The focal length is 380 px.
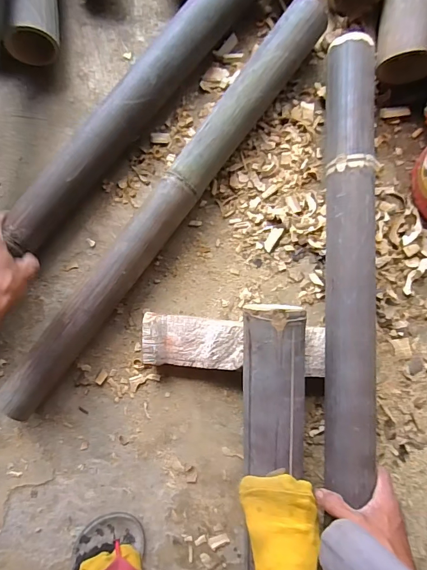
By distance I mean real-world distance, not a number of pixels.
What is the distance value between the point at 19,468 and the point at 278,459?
38.0 cm

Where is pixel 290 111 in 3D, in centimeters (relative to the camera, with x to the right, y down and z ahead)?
(10.4, -23.9, 58.1)

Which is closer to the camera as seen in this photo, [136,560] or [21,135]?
[136,560]

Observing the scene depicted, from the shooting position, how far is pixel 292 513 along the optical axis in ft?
1.370

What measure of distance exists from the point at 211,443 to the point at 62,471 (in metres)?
0.226

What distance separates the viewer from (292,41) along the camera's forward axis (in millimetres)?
530

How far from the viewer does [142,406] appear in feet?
1.765

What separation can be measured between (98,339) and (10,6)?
438 mm

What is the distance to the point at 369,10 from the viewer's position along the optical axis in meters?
0.582

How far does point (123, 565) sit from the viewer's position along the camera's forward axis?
1.576 ft

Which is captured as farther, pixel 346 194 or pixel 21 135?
pixel 21 135

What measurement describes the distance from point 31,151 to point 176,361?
37.0 cm

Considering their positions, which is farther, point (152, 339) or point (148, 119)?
point (148, 119)

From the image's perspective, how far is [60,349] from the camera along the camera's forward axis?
1.609 feet

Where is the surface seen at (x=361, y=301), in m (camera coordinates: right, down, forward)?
(0.174, 0.022, 0.477)

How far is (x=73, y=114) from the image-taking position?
571mm

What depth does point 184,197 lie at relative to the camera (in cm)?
51.4

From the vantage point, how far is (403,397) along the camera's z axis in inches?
21.61

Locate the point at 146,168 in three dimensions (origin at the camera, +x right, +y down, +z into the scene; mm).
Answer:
(-98, -165, 568)

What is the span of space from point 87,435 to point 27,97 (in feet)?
1.632

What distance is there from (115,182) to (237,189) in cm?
17.6
